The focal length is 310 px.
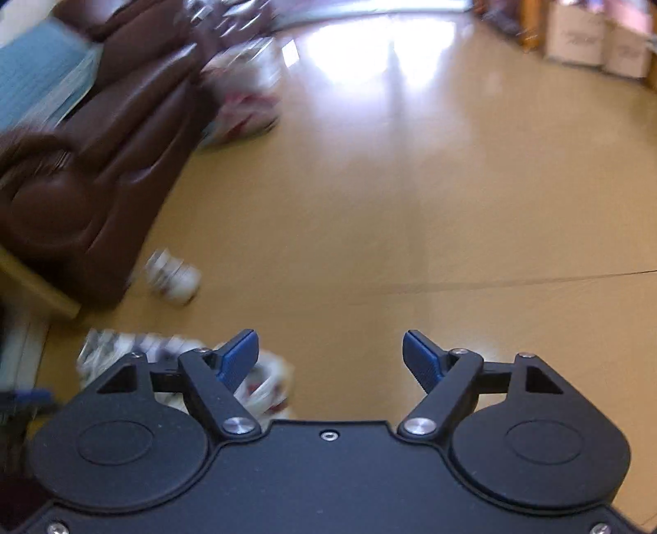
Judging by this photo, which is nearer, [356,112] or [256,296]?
[256,296]

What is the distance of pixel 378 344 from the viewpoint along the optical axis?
1.379 feet

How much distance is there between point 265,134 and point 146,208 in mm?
386

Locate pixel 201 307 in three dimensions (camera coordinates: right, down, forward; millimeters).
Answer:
(-237, 69, 517)

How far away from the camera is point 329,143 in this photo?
69.8 centimetres

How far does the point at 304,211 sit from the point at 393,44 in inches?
41.46

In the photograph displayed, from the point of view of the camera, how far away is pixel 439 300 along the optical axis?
435mm

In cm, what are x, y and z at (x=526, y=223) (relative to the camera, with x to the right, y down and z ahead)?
(35.7, -8.5, 47.2)

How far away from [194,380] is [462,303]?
423 mm

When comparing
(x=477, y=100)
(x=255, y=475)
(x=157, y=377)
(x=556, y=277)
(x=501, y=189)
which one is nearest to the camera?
(x=255, y=475)

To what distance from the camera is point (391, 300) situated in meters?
0.452

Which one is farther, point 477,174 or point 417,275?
point 477,174

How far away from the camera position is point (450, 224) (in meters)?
0.503

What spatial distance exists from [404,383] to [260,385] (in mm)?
191

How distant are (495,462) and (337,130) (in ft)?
2.587

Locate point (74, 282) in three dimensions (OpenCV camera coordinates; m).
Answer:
(-0.529, 0.028, 0.462)

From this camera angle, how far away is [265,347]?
0.453 m

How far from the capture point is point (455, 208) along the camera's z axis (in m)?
0.519

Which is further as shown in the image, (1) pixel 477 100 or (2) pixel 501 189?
(1) pixel 477 100

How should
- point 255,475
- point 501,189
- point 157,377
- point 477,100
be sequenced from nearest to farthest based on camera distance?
point 255,475, point 157,377, point 501,189, point 477,100

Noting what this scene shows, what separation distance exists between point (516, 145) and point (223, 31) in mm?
1178

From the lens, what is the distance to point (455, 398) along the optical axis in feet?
0.214

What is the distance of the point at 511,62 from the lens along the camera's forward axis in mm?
856
